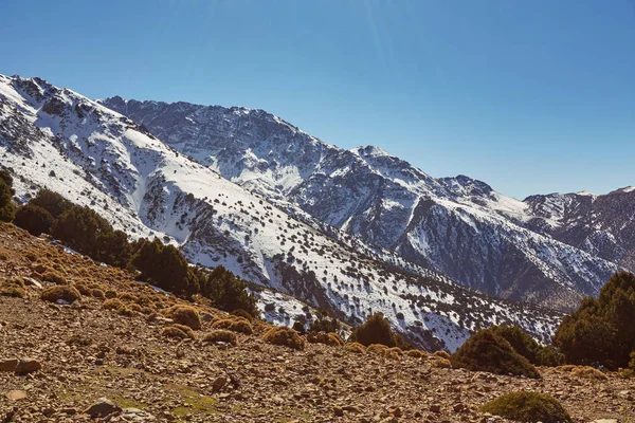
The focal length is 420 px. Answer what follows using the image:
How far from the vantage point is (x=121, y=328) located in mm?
17734

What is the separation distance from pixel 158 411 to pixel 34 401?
2.57 metres

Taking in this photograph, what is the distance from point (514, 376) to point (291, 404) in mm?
13643

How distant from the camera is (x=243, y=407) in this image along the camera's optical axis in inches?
428

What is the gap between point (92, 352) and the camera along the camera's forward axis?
1318cm

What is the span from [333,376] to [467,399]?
483cm

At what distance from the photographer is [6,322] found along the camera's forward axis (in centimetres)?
1488

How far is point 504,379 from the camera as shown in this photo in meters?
19.0

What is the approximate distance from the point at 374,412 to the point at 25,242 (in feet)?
118

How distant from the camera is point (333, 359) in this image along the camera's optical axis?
2003cm

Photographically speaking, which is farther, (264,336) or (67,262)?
(67,262)

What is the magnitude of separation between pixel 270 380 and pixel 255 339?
8003 millimetres

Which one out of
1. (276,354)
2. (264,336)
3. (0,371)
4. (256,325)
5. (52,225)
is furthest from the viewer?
(52,225)

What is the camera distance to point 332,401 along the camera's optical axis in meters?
12.5

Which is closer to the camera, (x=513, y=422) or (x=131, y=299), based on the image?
(x=513, y=422)

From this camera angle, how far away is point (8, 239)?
34.0m

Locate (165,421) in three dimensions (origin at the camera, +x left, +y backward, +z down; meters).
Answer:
(3.27, -8.95, 4.53)

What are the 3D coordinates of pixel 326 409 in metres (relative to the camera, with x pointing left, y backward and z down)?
(-0.25, -11.62, 5.55)

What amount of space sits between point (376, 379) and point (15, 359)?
12041mm

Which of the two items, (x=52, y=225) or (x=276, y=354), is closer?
(x=276, y=354)

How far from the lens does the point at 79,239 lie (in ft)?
163

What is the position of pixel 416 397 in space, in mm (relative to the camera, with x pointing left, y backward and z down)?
(-3405, -14289, 6391)

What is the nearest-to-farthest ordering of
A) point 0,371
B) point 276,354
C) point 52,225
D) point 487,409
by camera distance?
1. point 0,371
2. point 487,409
3. point 276,354
4. point 52,225
